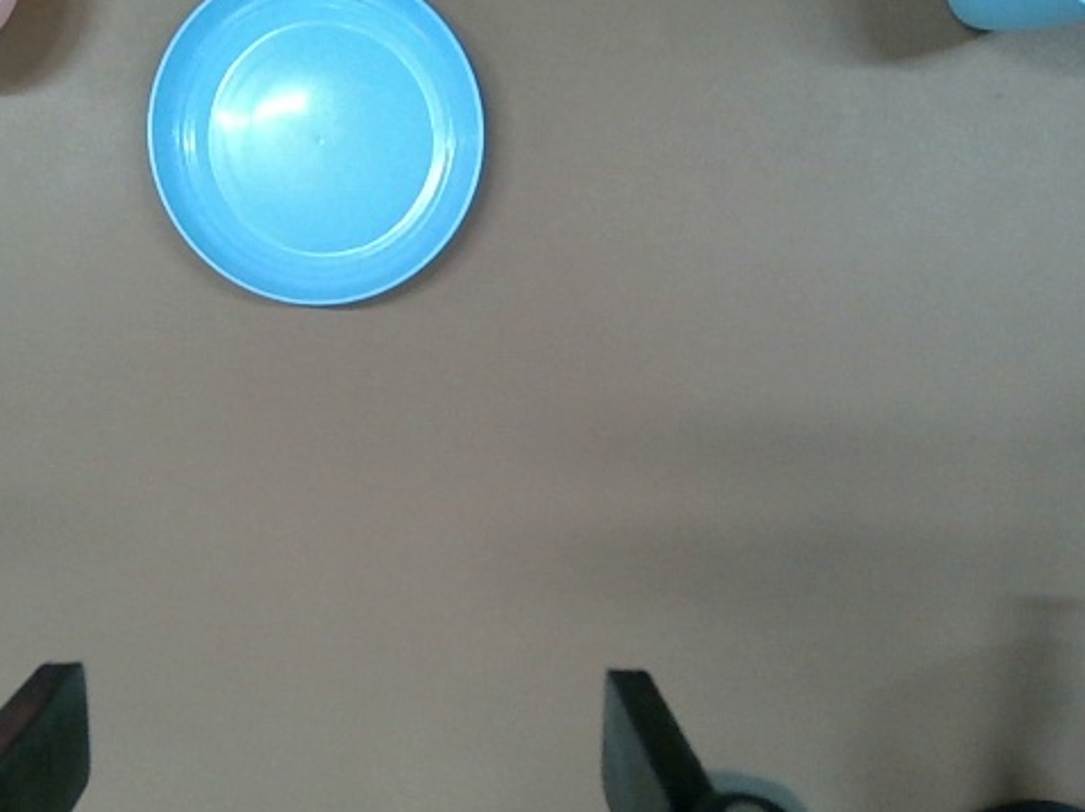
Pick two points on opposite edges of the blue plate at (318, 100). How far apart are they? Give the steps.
Physical span ≈ 19.8 cm
Edge pixels: (148, 132), (482, 132)
Span in pixels = 482 - 148 = 334 px
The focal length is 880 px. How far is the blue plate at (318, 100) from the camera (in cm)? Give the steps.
Distance from the camera = focal length * physical span / span in pixels = 880 * 19.8 / 334 = 52.2 cm
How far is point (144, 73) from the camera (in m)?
0.536
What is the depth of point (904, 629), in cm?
58.1
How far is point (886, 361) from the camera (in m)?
0.552
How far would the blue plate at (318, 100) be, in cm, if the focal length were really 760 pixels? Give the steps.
Distance from the camera = focal length * physical span / span in pixels = 760 * 19.8 / 334 = 45.1 cm
